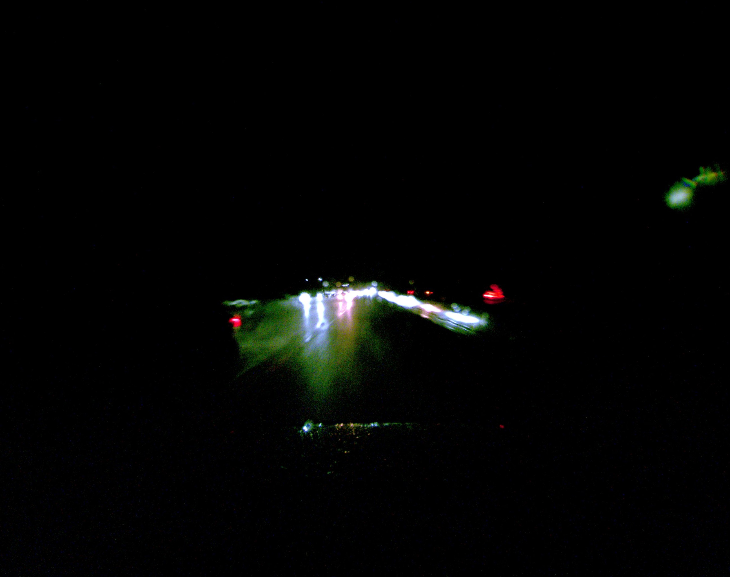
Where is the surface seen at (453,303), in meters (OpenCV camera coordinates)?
(5.48, 0.75, 16.21)

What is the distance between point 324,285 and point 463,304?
85.2 feet

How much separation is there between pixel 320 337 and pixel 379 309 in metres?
11.3

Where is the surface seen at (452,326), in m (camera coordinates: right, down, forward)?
(3.07, 1.26, 9.15)

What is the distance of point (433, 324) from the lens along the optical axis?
11.6 meters

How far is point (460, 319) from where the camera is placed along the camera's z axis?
8587 mm

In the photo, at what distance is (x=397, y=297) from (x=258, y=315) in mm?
14159

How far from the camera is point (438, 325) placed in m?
10.7

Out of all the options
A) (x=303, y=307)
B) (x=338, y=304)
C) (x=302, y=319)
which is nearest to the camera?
(x=302, y=319)

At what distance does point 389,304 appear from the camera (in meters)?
26.5

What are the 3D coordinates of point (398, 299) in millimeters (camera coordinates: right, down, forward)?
(3296, 795, 26076)

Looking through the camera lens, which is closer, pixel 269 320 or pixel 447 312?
pixel 447 312

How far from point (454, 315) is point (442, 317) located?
1.43m

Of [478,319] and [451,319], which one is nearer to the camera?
[478,319]

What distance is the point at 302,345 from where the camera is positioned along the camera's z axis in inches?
314

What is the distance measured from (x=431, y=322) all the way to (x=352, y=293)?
26.8 m

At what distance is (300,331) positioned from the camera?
35.6 feet

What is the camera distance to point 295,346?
7.80 meters

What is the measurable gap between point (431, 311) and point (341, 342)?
5.90 meters

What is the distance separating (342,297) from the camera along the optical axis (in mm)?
36846

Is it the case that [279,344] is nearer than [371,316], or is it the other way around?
[279,344]

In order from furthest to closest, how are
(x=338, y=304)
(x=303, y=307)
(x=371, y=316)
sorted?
(x=338, y=304) → (x=303, y=307) → (x=371, y=316)

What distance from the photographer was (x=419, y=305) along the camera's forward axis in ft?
50.2
